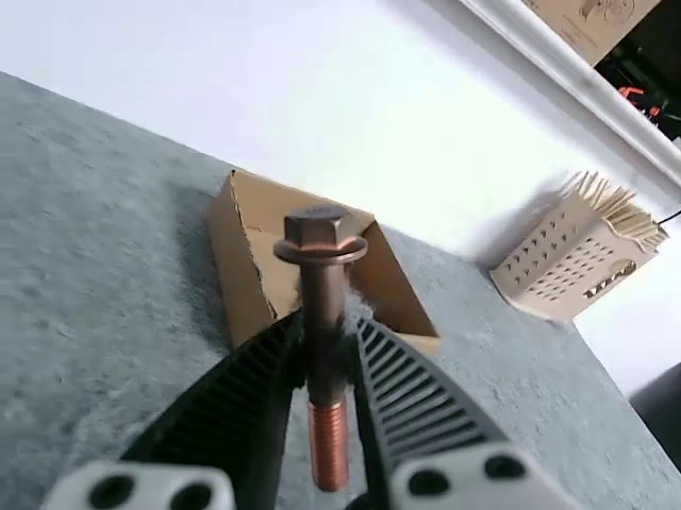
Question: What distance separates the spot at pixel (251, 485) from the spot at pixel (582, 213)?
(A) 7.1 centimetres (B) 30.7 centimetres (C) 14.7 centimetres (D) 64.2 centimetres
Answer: D

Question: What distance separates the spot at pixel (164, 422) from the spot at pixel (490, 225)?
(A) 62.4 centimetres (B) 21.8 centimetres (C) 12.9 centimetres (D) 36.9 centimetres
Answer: A

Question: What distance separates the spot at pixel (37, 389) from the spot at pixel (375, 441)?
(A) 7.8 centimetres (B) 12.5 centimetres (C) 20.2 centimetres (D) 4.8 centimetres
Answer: C

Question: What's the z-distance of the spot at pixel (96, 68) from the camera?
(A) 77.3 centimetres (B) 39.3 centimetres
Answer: B

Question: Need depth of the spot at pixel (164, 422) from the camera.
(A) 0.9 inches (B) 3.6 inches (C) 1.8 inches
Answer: B

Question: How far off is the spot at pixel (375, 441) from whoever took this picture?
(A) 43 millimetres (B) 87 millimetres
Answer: B

